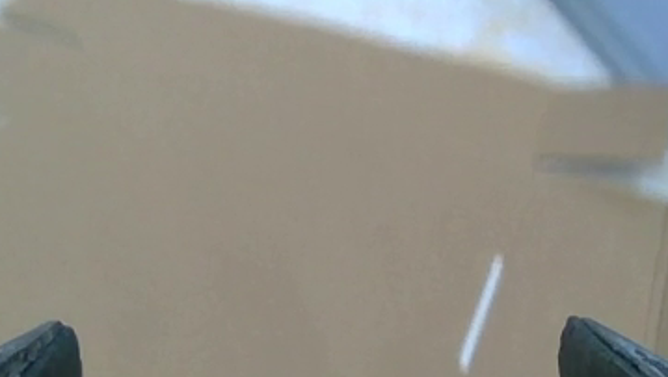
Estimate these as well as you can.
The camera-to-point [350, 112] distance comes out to 0.41 m.
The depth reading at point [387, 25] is 0.47 m.
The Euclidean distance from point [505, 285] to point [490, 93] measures 0.13 m.
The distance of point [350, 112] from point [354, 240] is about 0.09 m.
